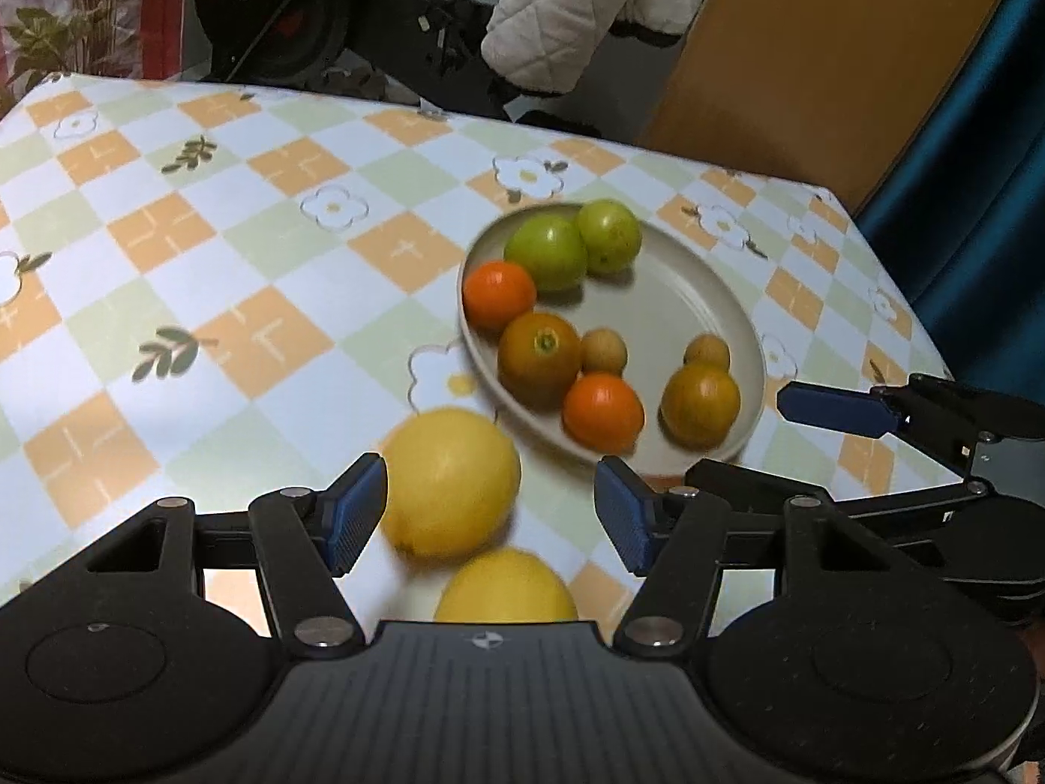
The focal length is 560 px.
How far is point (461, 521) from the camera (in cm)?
20.2
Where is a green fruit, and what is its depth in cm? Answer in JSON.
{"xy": [548, 247], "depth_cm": 31.3}
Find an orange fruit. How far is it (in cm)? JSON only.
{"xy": [603, 410], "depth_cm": 26.4}
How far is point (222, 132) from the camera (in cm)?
37.2
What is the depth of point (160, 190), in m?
0.320
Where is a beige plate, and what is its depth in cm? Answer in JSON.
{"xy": [670, 301], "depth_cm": 36.5}
